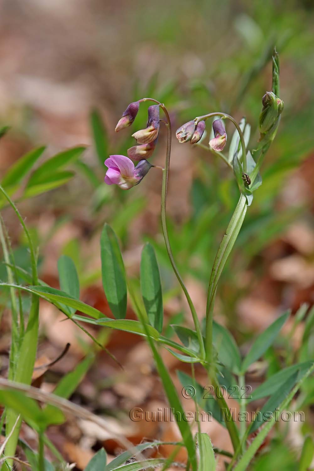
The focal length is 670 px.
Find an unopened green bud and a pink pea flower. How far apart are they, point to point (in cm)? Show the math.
Unopened green bud: at (269, 111), depth ≈ 22.5 cm
Pink pea flower: at (125, 171), depth ≈ 23.1 cm
Gap in the image plane ≈ 5.2 cm
Depth gap = 23.1 - 22.5 = 0.6 cm
Total distance = √(gap in the image plane² + depth gap²) = √(5.2² + 0.6²) = 5.2 cm
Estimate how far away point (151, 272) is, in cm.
25.0
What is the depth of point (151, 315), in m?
0.244
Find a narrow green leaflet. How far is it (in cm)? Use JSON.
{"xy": [113, 273], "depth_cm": 24.9}
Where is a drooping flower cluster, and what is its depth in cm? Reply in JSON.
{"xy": [135, 153], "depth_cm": 23.0}
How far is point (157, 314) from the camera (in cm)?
24.5
